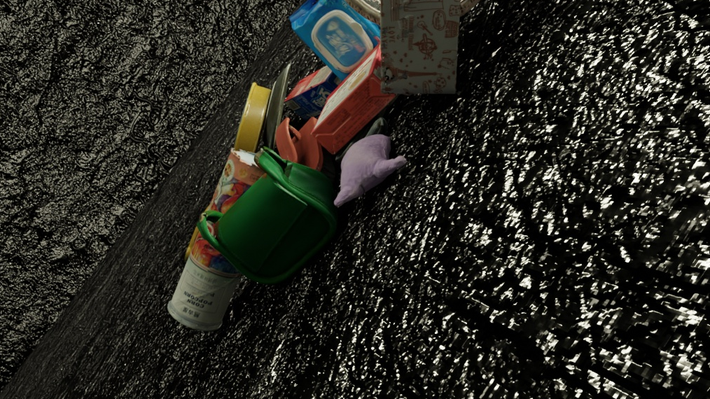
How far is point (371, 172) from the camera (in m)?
0.655
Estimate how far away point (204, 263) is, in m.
0.738
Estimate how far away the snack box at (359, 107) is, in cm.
82.6
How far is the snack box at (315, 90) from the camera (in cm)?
105.6
